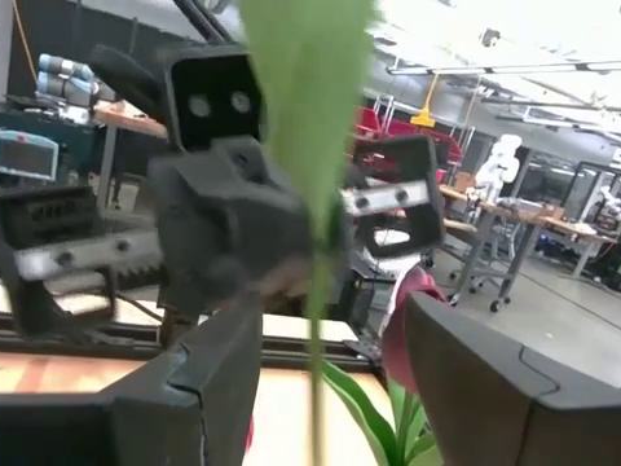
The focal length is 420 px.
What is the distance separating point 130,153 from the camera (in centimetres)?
254.4

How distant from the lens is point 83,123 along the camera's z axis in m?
2.222

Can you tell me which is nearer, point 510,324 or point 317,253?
point 317,253

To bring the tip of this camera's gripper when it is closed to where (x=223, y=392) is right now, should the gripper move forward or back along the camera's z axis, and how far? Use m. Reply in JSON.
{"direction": "back", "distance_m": 0.040}

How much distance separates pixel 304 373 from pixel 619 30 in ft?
16.823

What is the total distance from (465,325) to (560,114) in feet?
19.346

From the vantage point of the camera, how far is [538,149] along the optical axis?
16.895 ft

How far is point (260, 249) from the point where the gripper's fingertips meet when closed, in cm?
2.8

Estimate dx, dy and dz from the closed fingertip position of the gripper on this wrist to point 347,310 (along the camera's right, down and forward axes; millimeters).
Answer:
(195, 408, 2215)

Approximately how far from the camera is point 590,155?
16.696 feet

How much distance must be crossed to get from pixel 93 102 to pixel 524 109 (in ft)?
15.482

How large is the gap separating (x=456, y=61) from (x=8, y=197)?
17.601ft

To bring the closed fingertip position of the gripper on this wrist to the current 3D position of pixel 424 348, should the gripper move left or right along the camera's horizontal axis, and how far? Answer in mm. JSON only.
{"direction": "right", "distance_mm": 19}

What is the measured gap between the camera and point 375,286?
235.4 cm

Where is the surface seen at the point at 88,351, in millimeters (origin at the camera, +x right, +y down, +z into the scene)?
(-318, 170, 580)

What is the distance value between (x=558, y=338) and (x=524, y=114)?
2733mm

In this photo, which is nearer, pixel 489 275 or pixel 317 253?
pixel 317 253

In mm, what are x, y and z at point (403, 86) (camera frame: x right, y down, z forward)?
(1083, -1731, 4964)

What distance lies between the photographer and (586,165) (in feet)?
16.711

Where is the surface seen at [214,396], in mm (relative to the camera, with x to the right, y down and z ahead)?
(-15, 26, 65)

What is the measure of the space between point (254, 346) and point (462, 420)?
4.5cm

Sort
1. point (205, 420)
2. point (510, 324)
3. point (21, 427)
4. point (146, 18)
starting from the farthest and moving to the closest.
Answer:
point (146, 18), point (510, 324), point (205, 420), point (21, 427)

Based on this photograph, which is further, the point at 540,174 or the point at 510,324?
the point at 540,174

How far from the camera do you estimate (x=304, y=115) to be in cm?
9.3

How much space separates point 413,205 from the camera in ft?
0.652

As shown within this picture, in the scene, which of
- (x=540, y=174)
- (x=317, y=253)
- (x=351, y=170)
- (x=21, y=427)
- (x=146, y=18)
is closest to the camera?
(x=21, y=427)

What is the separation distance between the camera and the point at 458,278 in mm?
4048
